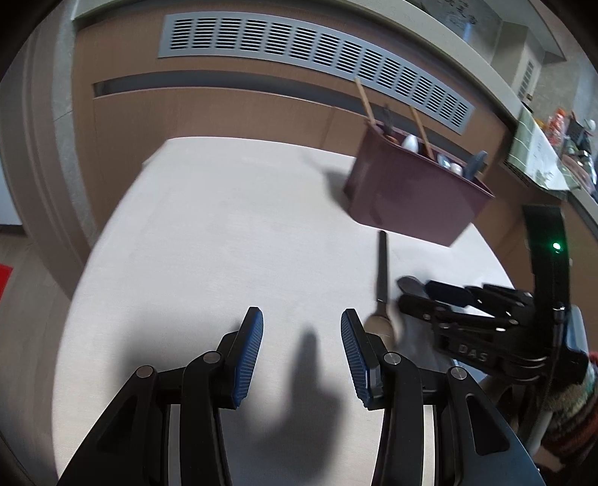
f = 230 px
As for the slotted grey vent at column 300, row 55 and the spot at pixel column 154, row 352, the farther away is the slotted grey vent at column 300, row 55.
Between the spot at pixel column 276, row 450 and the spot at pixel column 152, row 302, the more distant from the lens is the spot at pixel column 152, row 302.
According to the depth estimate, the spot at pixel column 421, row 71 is 0.281 m from the camera.
